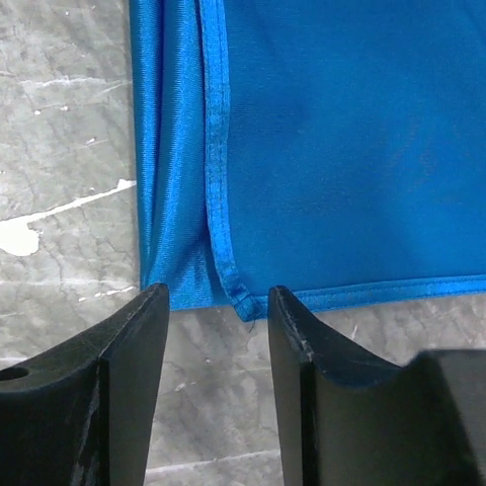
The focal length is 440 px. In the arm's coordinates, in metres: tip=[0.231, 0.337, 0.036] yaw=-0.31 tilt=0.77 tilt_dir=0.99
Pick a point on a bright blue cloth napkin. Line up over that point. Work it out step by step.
Bright blue cloth napkin: at (386, 141)
Spot straight below the gripper: (208, 285)
Offset right in the image: about 0.077 m
Offset up in the image: about 0.055 m
Image right, in the arm's axes = (cos(yaw), sin(yaw)) = (cos(-0.31), sin(-0.31)) = (0.952, -0.305)
Image up, in the arm's axes = (-sin(yaw), cos(yaw)) = (0.305, 0.952)
Move = offset right * image right + offset up * image up = 0.077 * (0.952, -0.305) + 0.055 * (0.305, 0.952) = (0.090, 0.029) m
Target = tip + move = (0.231, 0.337) + (0.090, 0.029) = (0.321, 0.366) m
Distance to move = sqrt(0.090^2 + 0.029^2) = 0.095 m
Lined up before the move (within 0.02 m)? 0.095 >= 0.02, so no
